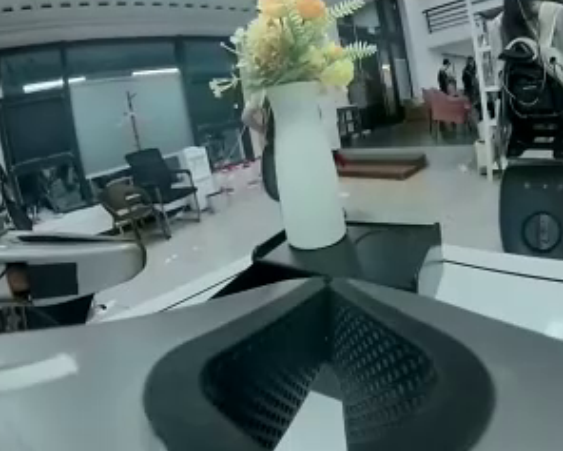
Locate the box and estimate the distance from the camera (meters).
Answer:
(373, 250), 0.379 meters

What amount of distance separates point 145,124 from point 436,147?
15.015 ft

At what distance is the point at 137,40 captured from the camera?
3395mm

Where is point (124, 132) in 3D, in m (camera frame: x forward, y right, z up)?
(3.599, -2.162, 1.143)

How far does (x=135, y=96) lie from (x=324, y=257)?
4195 mm

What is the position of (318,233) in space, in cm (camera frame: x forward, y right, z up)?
(41.0, 5.2, -1.2)

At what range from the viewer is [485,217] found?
6.595 ft

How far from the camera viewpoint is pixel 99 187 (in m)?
3.599

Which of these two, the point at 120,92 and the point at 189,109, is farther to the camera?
the point at 189,109

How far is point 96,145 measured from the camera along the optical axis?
3465mm

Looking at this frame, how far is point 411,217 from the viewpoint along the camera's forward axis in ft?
7.870

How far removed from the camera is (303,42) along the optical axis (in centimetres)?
28.8

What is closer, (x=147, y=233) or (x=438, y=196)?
(x=438, y=196)

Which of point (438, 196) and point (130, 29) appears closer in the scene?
point (438, 196)

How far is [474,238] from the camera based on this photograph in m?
1.841

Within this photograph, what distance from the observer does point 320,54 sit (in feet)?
1.030

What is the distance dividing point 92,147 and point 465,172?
15.690ft

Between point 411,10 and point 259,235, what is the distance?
183.06 inches
